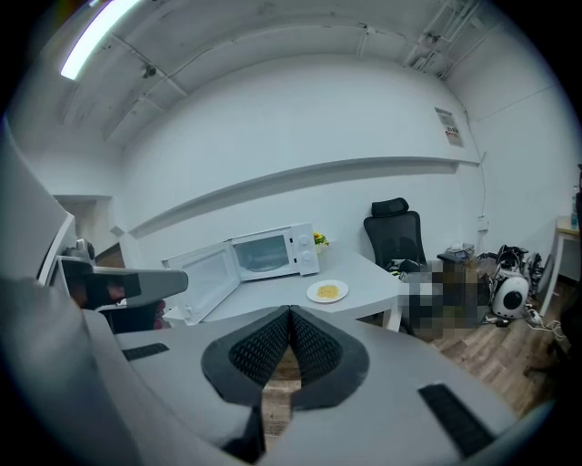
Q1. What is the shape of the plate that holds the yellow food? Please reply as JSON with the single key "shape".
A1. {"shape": "round"}

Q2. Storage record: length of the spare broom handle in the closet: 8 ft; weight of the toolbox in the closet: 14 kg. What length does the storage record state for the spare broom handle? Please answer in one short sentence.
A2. The recorded length of the spare broom handle is 8 ft.

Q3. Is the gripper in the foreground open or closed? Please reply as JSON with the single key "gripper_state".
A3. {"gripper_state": "closed"}

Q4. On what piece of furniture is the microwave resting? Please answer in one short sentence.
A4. The microwave is resting on a white table.

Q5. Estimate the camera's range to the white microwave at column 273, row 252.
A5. Roughly 0.73 m

